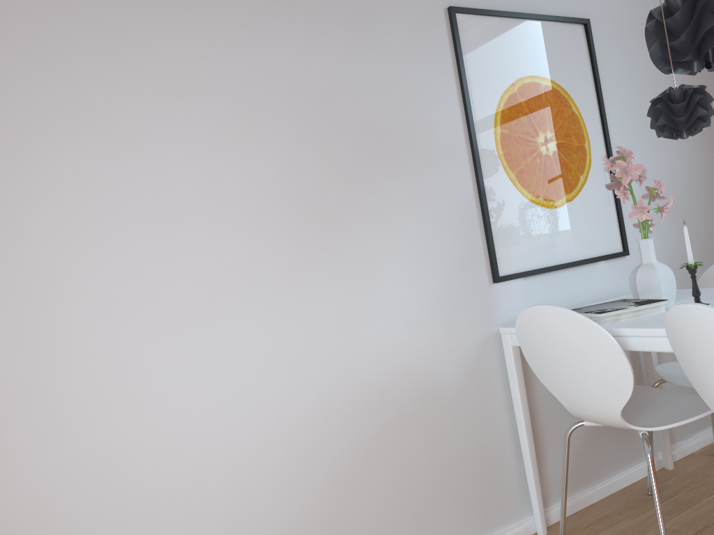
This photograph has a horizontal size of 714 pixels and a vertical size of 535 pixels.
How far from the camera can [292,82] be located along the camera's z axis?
1.97 m

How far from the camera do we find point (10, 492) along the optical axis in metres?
1.49

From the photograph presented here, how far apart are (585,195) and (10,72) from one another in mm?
2148

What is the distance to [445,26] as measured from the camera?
2316mm

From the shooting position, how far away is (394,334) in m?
2.08

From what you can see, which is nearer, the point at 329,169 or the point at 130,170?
the point at 130,170

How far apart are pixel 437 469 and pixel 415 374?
336mm

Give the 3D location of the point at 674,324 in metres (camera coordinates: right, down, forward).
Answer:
(0.85, 0.16, 1.56)

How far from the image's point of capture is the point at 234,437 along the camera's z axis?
177cm

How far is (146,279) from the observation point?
1693mm

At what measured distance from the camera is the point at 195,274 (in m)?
1.76

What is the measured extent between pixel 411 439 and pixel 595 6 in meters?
2.08

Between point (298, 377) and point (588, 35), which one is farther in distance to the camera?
point (588, 35)

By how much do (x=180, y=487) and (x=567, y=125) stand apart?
203 cm

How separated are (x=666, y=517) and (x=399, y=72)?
1.87m

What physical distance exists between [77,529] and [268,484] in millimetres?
520

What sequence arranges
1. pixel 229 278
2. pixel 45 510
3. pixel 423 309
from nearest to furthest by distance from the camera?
pixel 45 510, pixel 229 278, pixel 423 309

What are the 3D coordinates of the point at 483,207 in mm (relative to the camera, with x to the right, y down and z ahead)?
(541, -199, 2306)

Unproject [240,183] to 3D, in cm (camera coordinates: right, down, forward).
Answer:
(-29, -23, 185)

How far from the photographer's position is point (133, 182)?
170 cm

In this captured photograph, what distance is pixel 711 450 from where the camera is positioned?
2.78 meters

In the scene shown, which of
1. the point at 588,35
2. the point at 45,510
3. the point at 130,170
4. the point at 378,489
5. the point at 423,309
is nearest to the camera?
the point at 45,510
